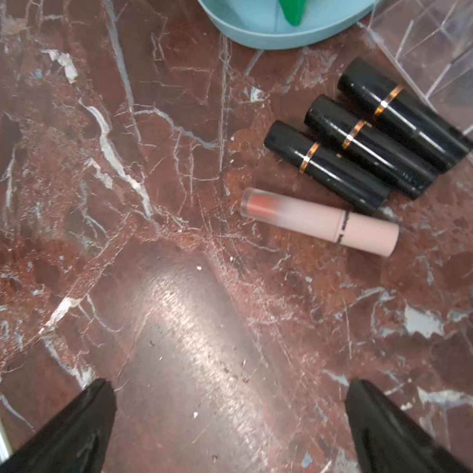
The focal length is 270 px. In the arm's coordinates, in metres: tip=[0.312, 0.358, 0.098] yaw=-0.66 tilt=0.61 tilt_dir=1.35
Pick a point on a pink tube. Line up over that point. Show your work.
Pink tube: pixel (331, 224)
Where the gripper would land: (268, 330)
Gap right in the picture ≈ 0.039 m
Gap up in the picture ≈ 0.063 m
Picture right, in the arm's axes = (cos(yaw), sin(yaw)) = (cos(-0.66), sin(-0.66)) = (0.790, -0.613)
Picture up, in the arm's axes = (-sin(yaw), cos(yaw)) = (0.613, 0.790)
Move = gap right · picture right + gap up · picture up = 0.039 · (0.790, -0.613) + 0.063 · (0.613, 0.790) = (0.069, 0.026) m
Goal = tip + move = (0.312, 0.358) + (0.069, 0.026) = (0.381, 0.384) m
Distance to move = √(0.069² + 0.026²) = 0.074 m
Lined up before the move (within 0.02 m)? 0.074 ≥ 0.02, so no
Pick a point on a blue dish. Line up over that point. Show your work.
Blue dish: pixel (252, 22)
Where the gripper would land: (268, 330)
Gap right in the picture ≈ -0.010 m
Gap up in the picture ≈ 0.204 m
Picture right, in the arm's axes = (cos(yaw), sin(yaw)) = (cos(-0.66), sin(-0.66)) = (0.790, -0.613)
Picture up, in the arm's axes = (-sin(yaw), cos(yaw)) = (0.613, 0.790)
Move = gap right · picture right + gap up · picture up = -0.010 · (0.790, -0.613) + 0.204 · (0.613, 0.790) = (0.117, 0.167) m
Goal = tip + move = (0.312, 0.358) + (0.117, 0.167) = (0.429, 0.525) m
Distance to move = √(0.117² + 0.167²) = 0.204 m
Lined up before the move (within 0.02 m)? 0.204 ≥ 0.02, so no
